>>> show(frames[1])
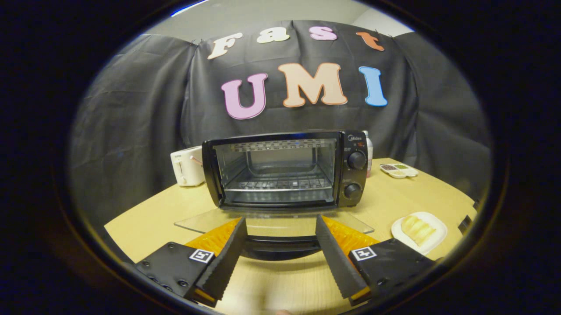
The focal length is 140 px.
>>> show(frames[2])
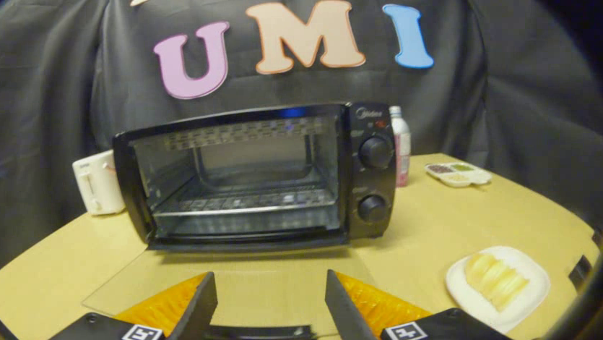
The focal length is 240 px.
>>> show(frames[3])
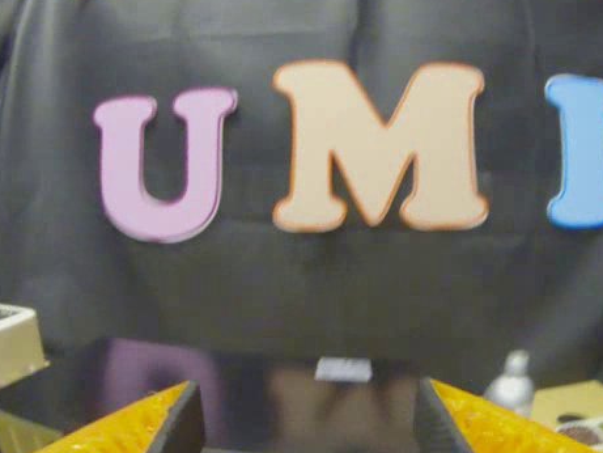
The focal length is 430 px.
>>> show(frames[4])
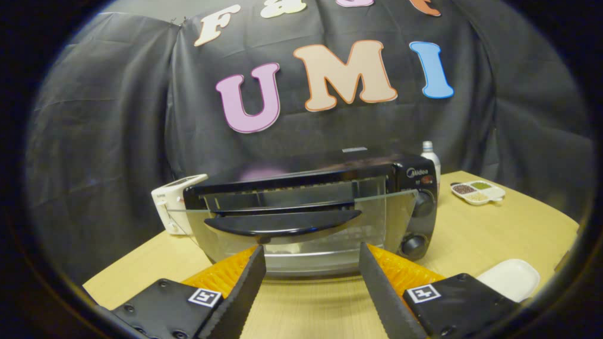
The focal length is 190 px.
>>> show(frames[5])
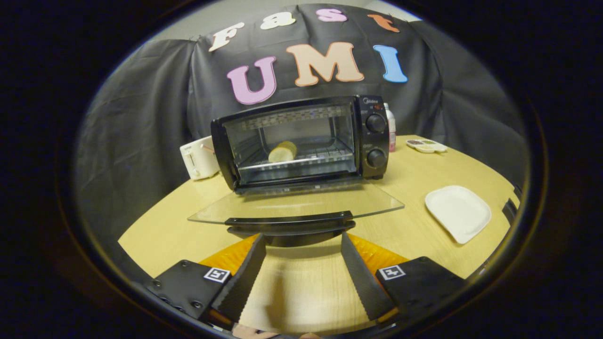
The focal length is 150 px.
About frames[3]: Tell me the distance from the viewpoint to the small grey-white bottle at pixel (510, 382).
389 mm

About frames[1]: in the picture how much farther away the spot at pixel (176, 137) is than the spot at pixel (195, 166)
290 mm

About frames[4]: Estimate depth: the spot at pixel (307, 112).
686 mm

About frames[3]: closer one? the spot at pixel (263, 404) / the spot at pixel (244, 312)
The spot at pixel (263, 404)

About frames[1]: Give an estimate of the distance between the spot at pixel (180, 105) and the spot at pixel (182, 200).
815 mm

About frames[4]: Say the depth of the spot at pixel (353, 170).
209 mm

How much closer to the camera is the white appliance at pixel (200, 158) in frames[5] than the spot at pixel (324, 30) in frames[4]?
121 mm

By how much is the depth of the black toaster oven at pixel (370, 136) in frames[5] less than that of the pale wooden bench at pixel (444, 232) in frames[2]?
48 mm

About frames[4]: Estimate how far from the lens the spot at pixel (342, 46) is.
598 mm

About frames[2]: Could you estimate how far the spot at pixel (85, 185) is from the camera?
398 mm

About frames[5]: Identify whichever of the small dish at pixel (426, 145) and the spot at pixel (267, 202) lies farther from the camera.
The small dish at pixel (426, 145)

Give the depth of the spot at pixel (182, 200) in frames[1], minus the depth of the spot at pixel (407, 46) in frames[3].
-257 mm

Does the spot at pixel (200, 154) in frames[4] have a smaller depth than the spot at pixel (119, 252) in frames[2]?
No

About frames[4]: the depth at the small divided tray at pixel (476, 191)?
386 mm

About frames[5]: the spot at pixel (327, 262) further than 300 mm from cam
No

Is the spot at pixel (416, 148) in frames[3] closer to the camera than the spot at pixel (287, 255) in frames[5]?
No

